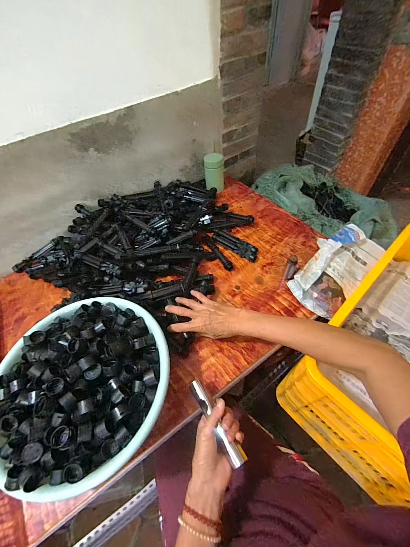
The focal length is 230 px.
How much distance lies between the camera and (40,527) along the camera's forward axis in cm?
36.2

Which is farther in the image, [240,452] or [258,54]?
[258,54]

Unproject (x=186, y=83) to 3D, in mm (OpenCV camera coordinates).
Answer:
(-52, -531, 648)

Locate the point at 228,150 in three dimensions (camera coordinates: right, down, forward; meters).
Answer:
(0.094, -0.494, 0.936)

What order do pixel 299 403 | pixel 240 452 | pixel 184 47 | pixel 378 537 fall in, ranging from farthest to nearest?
pixel 184 47 → pixel 299 403 → pixel 240 452 → pixel 378 537

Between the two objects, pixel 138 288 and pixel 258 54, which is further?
pixel 258 54

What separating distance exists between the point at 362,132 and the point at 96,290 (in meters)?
1.655

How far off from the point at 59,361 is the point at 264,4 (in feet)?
3.495

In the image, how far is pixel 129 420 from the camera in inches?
13.87

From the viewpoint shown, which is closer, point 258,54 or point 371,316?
point 371,316

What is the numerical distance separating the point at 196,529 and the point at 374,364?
1.041 ft

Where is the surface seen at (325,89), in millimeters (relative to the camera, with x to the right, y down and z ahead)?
(704, -1073, 1357)

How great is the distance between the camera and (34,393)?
1.147 ft

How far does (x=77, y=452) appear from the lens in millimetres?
328

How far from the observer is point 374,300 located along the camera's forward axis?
0.653 metres

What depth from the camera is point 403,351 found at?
0.570 meters

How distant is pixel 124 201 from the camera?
69.6cm

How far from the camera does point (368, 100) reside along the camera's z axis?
125.5 centimetres

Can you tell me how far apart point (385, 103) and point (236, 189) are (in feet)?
3.587

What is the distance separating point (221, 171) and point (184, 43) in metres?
0.334

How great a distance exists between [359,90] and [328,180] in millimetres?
629

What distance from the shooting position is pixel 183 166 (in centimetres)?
79.2

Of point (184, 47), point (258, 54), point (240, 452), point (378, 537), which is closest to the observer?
point (378, 537)
